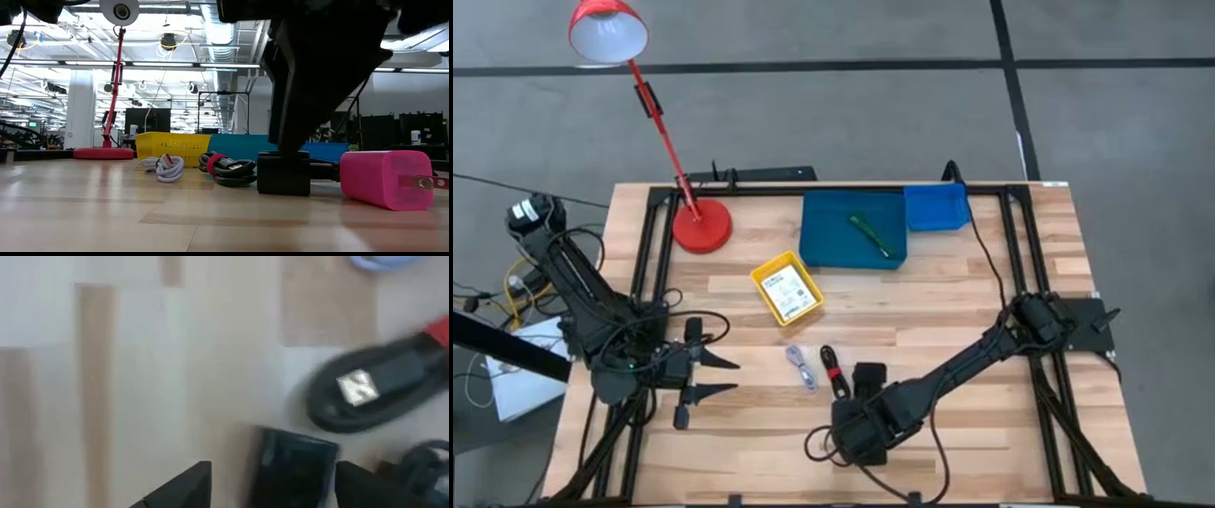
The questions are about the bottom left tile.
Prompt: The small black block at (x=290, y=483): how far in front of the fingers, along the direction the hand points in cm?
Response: ~2.1 cm

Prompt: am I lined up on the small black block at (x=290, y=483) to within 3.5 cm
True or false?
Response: true

